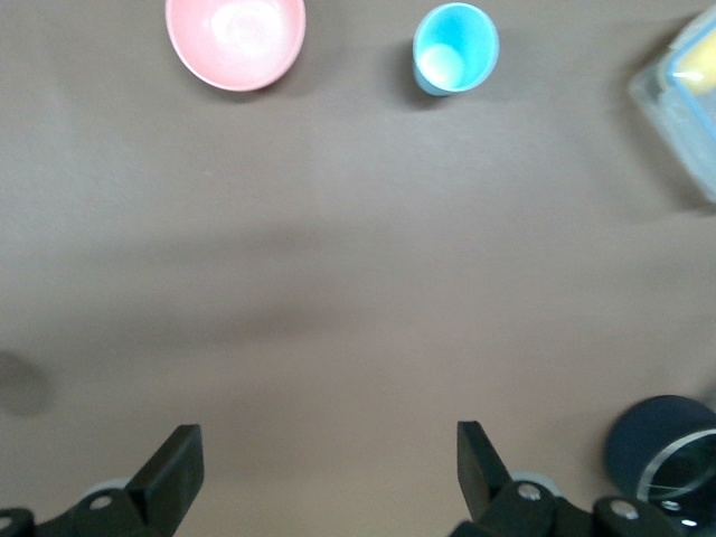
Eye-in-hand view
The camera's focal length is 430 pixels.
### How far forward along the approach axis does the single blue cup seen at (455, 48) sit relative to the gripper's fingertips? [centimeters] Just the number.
32.9

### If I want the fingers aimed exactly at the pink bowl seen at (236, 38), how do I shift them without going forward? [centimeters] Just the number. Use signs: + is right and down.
(-12.0, -27.2)

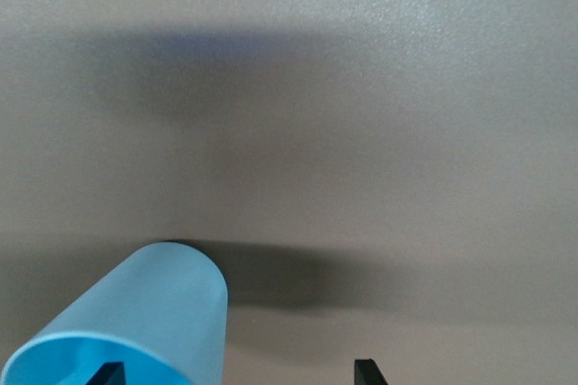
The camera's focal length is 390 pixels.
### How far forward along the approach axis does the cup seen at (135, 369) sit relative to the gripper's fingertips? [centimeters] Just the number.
2.6

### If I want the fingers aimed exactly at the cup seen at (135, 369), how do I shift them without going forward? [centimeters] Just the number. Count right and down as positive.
(-5.4, +1.5)

